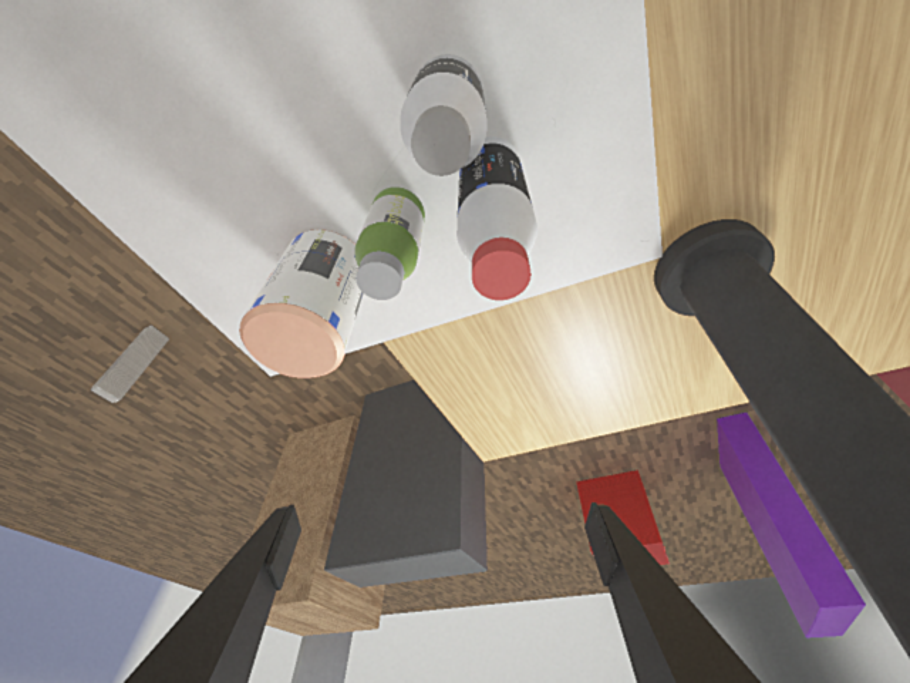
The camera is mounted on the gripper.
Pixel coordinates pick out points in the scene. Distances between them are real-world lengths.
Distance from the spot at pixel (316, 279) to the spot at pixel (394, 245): 70 millimetres
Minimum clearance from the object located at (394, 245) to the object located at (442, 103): 48 millimetres
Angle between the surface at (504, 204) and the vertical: 20°
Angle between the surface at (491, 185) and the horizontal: 90°
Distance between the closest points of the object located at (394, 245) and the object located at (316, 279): 26 millimetres
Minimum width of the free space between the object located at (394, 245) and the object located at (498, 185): 37 millimetres
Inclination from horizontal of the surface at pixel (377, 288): 0°
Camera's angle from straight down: 44°
